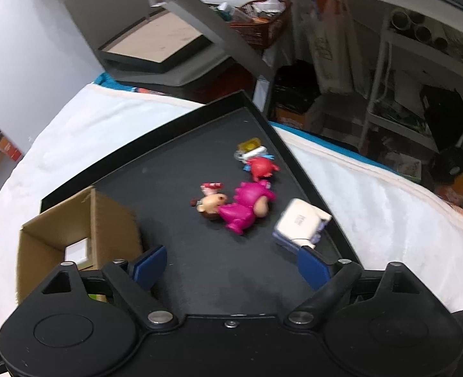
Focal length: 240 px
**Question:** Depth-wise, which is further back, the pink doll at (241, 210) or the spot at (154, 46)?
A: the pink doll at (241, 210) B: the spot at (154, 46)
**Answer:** B

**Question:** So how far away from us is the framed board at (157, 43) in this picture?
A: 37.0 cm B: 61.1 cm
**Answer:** B

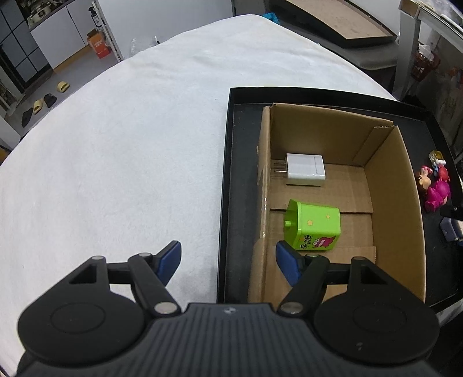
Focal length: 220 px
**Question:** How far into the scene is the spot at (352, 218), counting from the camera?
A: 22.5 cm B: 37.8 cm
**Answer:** A

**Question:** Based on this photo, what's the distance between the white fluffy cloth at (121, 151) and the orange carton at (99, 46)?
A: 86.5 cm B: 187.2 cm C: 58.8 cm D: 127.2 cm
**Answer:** B

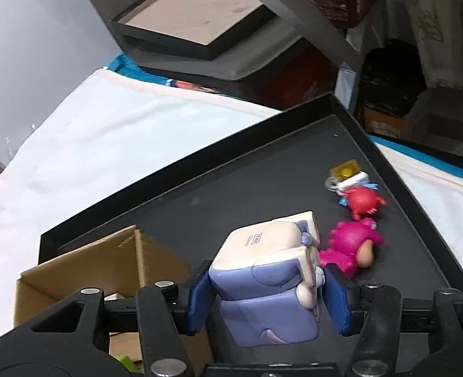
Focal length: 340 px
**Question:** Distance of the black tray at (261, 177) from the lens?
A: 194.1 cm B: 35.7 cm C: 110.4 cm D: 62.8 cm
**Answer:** B

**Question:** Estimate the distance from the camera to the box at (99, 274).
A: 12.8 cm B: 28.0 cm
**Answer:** B

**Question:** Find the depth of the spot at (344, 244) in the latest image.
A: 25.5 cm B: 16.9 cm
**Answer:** A

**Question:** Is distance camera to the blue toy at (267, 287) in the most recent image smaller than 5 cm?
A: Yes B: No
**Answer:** B

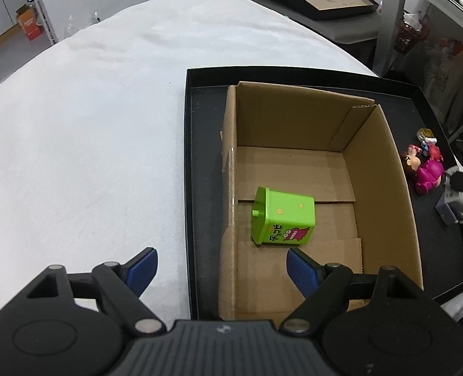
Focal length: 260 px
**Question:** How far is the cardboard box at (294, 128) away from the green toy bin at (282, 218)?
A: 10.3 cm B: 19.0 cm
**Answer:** A

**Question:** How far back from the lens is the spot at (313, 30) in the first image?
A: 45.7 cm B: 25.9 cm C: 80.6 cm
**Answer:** A

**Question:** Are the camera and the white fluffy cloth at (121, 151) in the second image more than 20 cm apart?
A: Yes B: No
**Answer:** A

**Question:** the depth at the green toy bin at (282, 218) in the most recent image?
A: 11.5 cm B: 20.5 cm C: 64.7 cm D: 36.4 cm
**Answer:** B

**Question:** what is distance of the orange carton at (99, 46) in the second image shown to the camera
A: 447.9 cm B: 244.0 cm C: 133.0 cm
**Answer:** C

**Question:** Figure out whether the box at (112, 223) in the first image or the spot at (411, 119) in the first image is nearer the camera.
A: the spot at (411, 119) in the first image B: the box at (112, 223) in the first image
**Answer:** B

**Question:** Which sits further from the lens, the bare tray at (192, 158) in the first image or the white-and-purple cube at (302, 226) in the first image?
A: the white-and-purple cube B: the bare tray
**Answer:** B

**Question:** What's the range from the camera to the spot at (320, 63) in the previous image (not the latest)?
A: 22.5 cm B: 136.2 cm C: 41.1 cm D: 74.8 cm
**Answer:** D

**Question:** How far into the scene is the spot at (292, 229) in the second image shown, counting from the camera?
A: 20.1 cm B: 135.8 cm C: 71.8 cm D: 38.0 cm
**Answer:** A

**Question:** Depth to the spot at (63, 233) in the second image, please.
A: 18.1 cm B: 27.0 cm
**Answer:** B

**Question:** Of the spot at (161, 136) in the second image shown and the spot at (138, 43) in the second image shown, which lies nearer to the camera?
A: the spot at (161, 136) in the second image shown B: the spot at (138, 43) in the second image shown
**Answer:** A

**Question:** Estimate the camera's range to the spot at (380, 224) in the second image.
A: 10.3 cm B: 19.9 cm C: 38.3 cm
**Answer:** B

